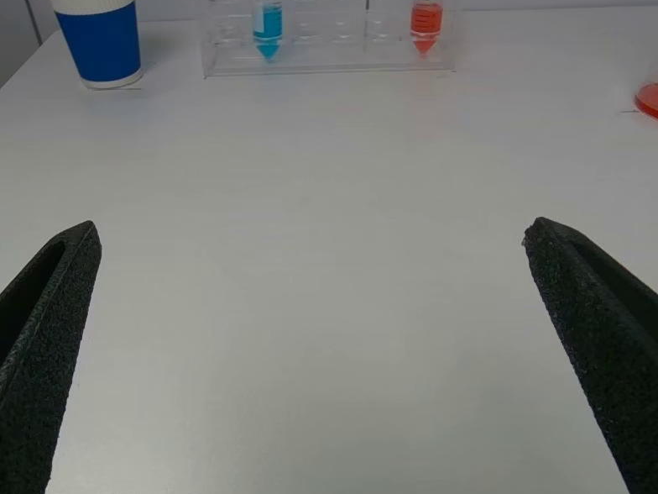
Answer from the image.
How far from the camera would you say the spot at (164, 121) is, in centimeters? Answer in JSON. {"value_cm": 45.2}
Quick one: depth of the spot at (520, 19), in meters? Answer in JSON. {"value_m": 0.643}
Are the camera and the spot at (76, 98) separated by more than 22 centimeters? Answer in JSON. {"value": true}
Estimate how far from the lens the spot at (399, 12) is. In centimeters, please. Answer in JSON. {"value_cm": 57.5}
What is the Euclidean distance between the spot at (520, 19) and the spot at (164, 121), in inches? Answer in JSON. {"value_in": 17.1}
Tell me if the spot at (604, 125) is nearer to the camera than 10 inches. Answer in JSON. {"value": false}
